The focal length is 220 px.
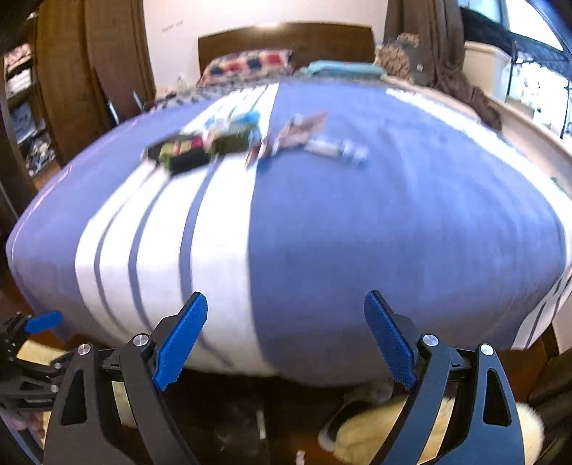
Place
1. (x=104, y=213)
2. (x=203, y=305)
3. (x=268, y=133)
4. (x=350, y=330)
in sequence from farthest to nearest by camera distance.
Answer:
1. (x=268, y=133)
2. (x=104, y=213)
3. (x=350, y=330)
4. (x=203, y=305)

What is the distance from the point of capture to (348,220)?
0.513 ft

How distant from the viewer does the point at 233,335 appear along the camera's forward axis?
0.152 meters

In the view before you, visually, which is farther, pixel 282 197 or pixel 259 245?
pixel 282 197

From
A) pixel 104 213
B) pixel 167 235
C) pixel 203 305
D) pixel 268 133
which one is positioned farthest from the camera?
pixel 268 133

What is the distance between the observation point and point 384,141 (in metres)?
0.241

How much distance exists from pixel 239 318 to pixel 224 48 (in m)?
2.062

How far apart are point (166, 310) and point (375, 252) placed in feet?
0.535

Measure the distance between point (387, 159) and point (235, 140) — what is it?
6.60 inches

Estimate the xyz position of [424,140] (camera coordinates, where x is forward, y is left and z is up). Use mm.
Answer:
(279, -216, 144)

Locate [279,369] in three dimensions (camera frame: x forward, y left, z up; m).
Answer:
(0.168, 0.005, -0.118)

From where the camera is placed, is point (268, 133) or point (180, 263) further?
point (268, 133)

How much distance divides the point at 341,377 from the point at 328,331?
0.065 metres

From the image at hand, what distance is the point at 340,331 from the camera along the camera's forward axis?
0.456 feet

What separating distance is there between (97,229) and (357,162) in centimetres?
28.3

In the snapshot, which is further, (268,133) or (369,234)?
(268,133)

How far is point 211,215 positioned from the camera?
0.170 m

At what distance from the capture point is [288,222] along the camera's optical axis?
0.159m

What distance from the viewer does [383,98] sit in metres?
0.578

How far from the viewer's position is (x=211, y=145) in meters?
0.235

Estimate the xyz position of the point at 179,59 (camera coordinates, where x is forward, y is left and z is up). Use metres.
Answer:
(1.416, 0.964, 1.592)

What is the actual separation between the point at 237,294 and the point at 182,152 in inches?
7.04

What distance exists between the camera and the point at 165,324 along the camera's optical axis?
0.261ft
